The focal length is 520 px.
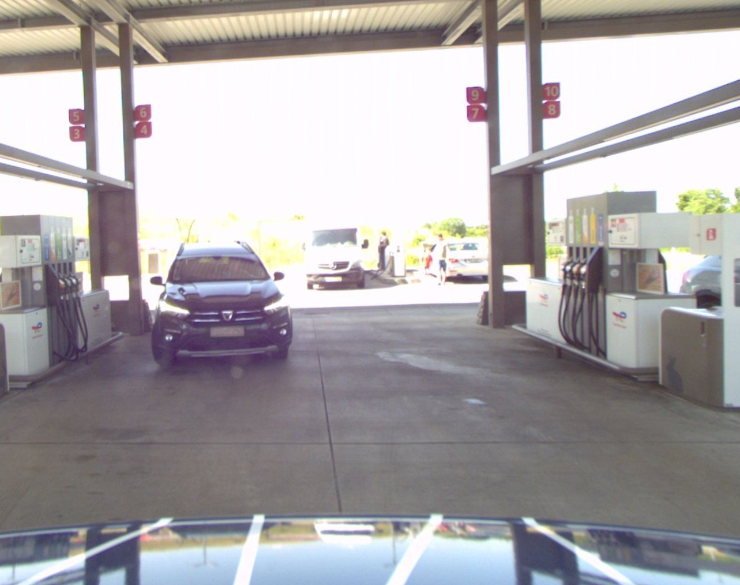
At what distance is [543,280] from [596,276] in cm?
301

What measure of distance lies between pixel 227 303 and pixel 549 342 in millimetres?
4437

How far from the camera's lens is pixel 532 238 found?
9589mm

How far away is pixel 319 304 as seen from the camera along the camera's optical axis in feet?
47.6

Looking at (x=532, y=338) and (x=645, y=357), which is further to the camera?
(x=532, y=338)

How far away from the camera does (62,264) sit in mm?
6131

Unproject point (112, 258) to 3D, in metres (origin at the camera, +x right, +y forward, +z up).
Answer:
(-4.65, 8.70, 0.59)

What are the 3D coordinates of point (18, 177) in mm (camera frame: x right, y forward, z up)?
(-3791, 4960, 1229)

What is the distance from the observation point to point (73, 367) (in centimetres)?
652

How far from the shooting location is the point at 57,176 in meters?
5.70

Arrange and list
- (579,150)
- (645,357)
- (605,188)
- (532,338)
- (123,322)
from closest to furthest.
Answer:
(645,357)
(579,150)
(532,338)
(123,322)
(605,188)

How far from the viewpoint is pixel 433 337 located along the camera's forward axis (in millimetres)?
9677

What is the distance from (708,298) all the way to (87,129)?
9294 mm

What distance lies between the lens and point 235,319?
6098mm

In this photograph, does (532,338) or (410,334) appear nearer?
(532,338)

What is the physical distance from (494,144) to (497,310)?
2.75m

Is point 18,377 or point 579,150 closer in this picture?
point 18,377

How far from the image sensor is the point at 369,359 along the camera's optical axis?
25.6 ft

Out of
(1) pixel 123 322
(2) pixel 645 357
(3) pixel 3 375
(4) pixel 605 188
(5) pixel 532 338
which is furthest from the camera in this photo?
(4) pixel 605 188

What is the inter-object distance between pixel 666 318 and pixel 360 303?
9.33 m

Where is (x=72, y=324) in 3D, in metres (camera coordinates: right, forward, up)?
(-4.03, 6.50, -0.46)

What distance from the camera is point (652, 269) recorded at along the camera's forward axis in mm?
6418

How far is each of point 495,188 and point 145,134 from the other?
6.01 metres
